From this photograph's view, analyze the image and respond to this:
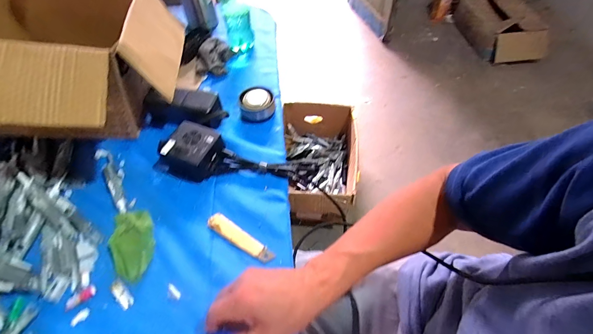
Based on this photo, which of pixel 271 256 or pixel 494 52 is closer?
pixel 271 256

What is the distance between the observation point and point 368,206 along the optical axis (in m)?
1.175

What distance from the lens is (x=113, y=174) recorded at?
1.576 feet

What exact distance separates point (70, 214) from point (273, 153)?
12.20 inches

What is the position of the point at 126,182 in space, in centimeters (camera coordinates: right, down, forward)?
(-27.5, 2.6, 48.4)

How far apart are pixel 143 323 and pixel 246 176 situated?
23.8cm

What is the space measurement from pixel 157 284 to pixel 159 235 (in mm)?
67

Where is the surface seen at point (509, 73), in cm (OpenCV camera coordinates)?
(108.1, -47.2, 151.9)

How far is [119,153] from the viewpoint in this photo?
0.515 metres

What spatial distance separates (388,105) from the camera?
141.7 centimetres

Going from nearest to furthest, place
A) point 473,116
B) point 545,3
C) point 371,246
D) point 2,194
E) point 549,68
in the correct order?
point 371,246 → point 2,194 → point 473,116 → point 549,68 → point 545,3

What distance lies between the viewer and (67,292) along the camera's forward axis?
0.379 m

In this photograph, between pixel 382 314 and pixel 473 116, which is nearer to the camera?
pixel 382 314

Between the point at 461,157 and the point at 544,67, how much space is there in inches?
30.09

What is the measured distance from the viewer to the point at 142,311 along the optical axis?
37.3 cm

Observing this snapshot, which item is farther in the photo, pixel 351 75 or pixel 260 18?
pixel 351 75

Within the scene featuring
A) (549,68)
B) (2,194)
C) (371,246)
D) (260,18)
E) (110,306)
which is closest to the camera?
(371,246)

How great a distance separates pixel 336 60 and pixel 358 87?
0.475 metres

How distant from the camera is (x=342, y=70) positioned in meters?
1.813

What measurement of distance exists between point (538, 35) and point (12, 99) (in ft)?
6.514

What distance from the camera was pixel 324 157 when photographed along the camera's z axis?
48.01 inches

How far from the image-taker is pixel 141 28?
0.472 m

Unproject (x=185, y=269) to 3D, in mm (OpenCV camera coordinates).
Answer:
(-149, 138, 401)
